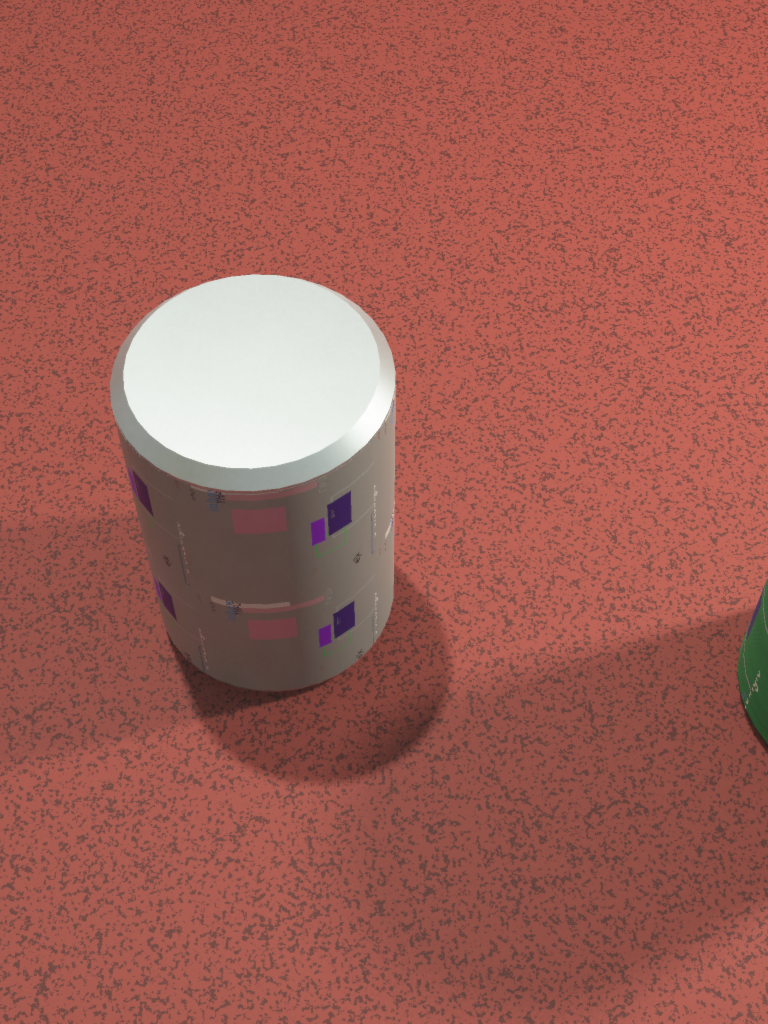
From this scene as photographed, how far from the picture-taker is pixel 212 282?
0.391m

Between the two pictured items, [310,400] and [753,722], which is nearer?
[310,400]

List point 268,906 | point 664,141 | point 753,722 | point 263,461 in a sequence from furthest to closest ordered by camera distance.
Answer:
point 664,141 > point 753,722 > point 268,906 > point 263,461

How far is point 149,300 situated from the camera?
53.8 cm

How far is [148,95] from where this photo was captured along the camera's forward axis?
607mm

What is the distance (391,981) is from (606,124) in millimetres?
362

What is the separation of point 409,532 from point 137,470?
128 mm

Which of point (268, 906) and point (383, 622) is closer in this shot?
point (268, 906)

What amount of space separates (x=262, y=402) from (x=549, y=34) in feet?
1.100

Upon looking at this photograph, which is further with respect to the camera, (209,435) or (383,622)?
(383,622)

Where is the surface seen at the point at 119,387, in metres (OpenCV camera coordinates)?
(-0.068, -0.032, 0.371)

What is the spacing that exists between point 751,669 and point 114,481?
0.216 m

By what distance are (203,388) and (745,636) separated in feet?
0.601

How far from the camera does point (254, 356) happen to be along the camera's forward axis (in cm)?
37.6

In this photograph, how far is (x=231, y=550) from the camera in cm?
37.7

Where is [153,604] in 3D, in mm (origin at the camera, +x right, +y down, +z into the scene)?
(-73, 29, 461)

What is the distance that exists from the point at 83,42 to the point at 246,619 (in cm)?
33.5

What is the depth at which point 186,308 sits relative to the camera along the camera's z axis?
0.386m

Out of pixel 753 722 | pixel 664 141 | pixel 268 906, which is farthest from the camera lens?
pixel 664 141

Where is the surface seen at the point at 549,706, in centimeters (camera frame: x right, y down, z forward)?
(5.0, 5.9, 44.0)

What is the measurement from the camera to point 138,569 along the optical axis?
1.539 feet

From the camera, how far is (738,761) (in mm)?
429

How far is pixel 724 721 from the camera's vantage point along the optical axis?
43.7cm
